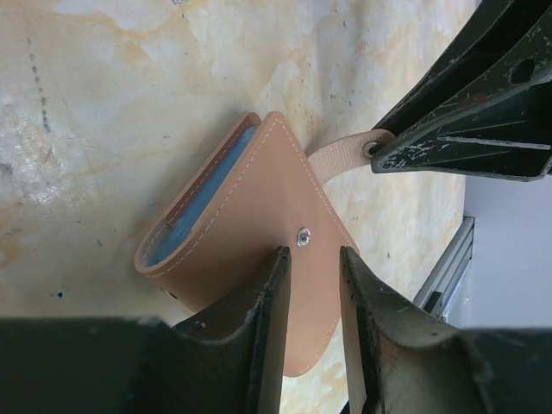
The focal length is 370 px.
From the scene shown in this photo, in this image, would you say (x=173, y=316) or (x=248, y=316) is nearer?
(x=248, y=316)

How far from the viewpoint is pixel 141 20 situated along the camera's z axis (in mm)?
115

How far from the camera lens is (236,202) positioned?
0.129 m

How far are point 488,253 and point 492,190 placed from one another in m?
0.114

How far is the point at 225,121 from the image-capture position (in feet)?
0.477

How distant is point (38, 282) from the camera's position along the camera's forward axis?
10.3 cm

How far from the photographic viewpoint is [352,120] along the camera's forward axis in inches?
8.83

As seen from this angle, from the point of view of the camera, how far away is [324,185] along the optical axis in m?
0.209

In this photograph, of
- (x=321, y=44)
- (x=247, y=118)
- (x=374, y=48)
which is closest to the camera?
(x=247, y=118)

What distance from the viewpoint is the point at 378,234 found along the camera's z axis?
0.280 meters

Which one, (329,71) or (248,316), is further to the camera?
(329,71)

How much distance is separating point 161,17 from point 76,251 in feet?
0.246

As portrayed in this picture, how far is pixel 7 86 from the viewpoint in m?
0.092

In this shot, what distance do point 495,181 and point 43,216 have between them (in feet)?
1.988

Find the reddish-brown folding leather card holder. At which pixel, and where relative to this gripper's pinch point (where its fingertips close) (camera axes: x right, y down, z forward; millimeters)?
[260,198], offset (-21, -22, -12)

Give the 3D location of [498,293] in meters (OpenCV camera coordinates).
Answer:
(0.389, 0.152, 0.612)

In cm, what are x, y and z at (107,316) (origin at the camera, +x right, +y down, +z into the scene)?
(-5.1, 3.4, 11.9)

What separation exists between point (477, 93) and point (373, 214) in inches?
5.43

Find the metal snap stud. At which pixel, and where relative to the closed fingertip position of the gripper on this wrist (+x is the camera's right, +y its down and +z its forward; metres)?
[304, 235], offset (-0.003, -0.007, 0.013)
